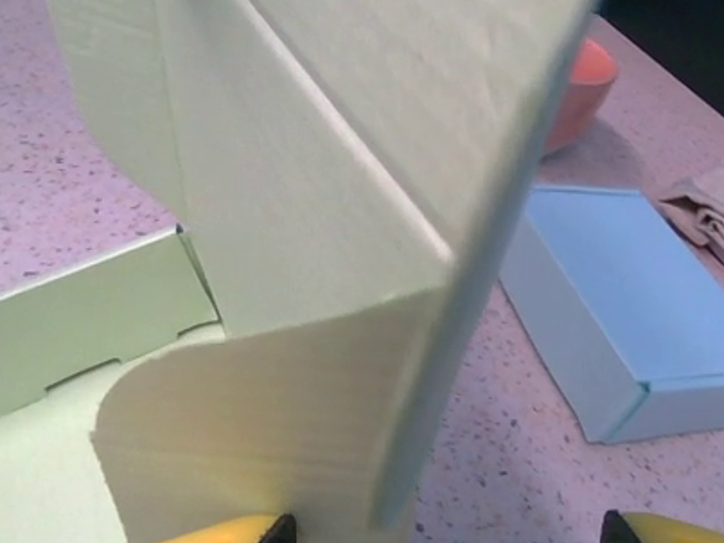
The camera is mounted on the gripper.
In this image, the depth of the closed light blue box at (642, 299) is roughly 34 cm.
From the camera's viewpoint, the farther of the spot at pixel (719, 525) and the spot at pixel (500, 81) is the spot at pixel (719, 525).
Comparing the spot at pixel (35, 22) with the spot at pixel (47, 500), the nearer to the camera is the spot at pixel (47, 500).
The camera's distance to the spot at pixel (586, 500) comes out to 29 cm.
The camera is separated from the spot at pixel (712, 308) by 35 cm.
